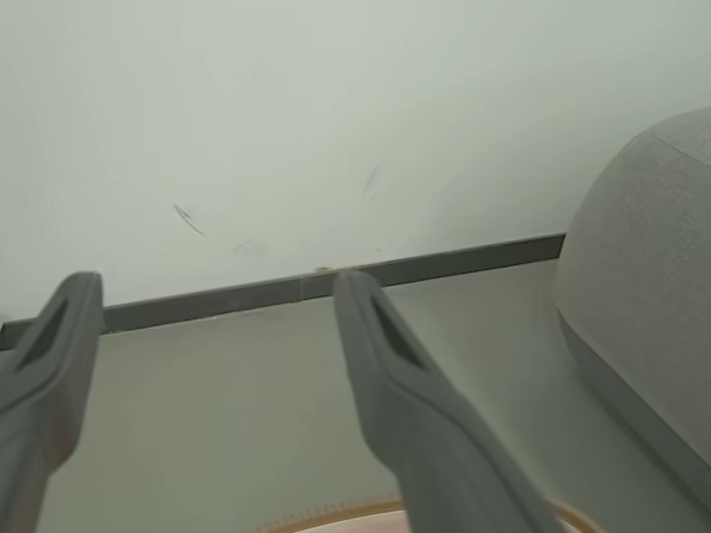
1. Please determine whether the point at (202, 301) is closer to the camera than the point at (235, 490). Yes or no?
no
2. What's the as-the-crow-flies distance from the point at (201, 154) to the point at (680, 202)? Tell me briefly.
53.6cm or so.
3. does the point at (125, 81) sit closer to the lens than the point at (252, 162) does
Yes or no?
yes
4. Is the point at (680, 202) less than 40cm out from the lens? Yes or no?
no
5. The point at (450, 139) is how far from the camera? Tell me briefly.
Roughly 88.9cm from the viewpoint.
6. Depth of the point at (201, 154) from the viewer? Tell me briefly.
76.9cm from the camera.
